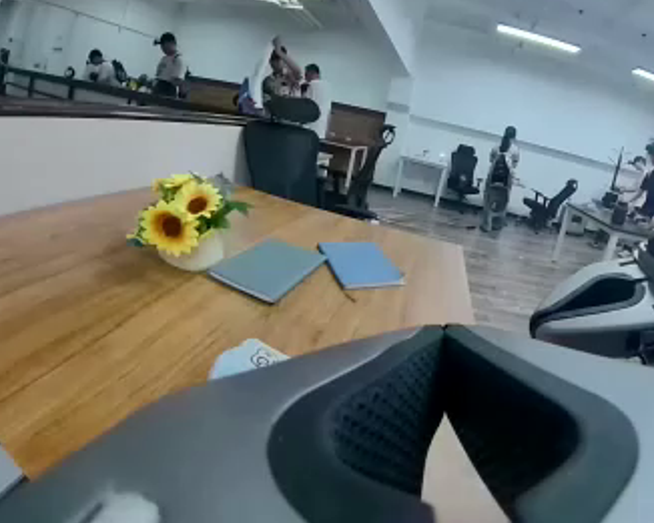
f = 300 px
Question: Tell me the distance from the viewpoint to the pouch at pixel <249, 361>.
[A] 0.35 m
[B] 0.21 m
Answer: A

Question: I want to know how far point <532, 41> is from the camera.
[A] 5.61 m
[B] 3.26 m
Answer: B

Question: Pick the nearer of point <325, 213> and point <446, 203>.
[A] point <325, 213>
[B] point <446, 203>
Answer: A

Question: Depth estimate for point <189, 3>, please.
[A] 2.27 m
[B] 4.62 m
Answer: B

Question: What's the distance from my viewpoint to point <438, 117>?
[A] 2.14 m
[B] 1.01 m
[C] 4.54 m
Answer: C

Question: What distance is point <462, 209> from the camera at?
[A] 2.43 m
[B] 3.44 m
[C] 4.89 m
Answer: C

